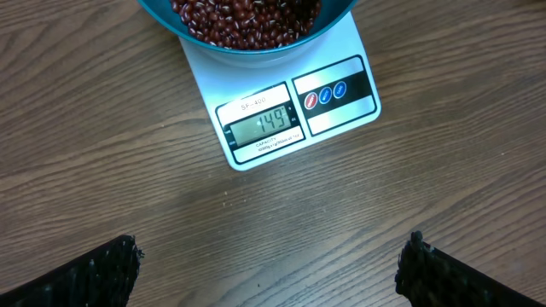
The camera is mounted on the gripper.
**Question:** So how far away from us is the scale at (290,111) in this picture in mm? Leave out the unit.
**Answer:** 251

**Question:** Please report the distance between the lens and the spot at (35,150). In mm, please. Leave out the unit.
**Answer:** 256

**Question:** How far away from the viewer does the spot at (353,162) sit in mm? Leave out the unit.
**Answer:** 275

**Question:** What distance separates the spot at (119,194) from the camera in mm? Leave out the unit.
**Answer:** 262

